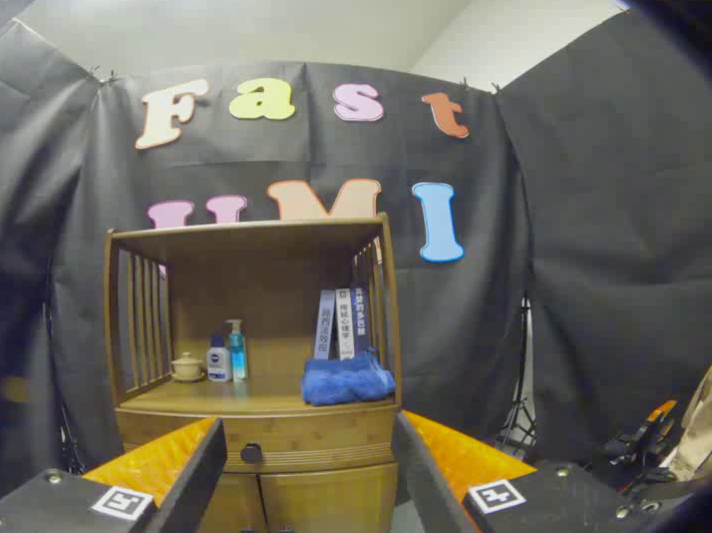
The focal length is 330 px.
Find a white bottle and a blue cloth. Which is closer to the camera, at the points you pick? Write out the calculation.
White bottle: pixel (216, 358), depth ≈ 82.3 cm
Blue cloth: pixel (340, 380), depth ≈ 58.3 cm
Depths: 58.3 < 82.3
Closer: blue cloth
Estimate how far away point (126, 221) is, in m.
0.899
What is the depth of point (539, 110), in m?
0.899
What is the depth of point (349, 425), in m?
0.553
